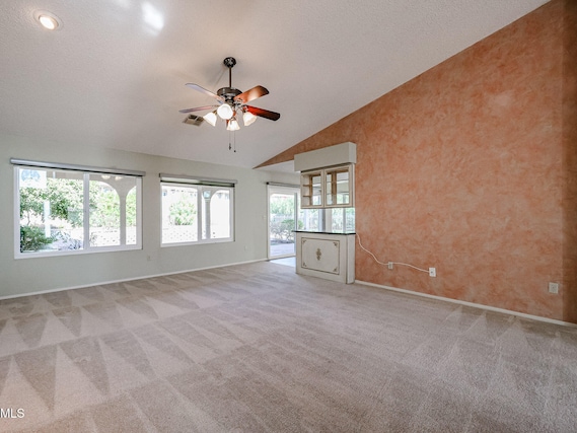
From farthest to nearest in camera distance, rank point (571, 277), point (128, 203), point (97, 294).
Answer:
point (128, 203), point (97, 294), point (571, 277)

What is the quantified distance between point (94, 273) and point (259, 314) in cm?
332

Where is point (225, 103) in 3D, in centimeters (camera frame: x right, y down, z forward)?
(-68, -121, 295)

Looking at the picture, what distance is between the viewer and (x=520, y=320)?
3.31 m

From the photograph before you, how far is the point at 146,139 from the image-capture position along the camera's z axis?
4830 mm

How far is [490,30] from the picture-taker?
142 inches

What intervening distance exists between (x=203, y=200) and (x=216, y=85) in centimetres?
296

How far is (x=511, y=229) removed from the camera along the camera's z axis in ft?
11.6

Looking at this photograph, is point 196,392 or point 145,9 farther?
point 145,9

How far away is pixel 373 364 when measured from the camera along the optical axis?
7.50 feet

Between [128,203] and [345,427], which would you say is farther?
[128,203]

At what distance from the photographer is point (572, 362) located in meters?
2.38

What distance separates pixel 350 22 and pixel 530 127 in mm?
2431

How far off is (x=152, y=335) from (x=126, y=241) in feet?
9.79

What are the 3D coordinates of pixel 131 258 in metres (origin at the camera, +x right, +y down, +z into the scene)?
(-2.99, 0.78, 5.12)

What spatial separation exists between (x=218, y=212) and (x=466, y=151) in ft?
16.1

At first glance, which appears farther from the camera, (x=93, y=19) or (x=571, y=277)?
(x=571, y=277)

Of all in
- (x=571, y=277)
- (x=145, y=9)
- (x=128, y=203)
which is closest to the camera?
(x=145, y=9)

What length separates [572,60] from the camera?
3.16m

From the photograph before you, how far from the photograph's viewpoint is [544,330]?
3.06 metres

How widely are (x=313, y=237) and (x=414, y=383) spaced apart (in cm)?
350

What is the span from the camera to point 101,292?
4.27 m

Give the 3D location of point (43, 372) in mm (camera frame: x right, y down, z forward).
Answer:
(-1902, 1206, 2059)
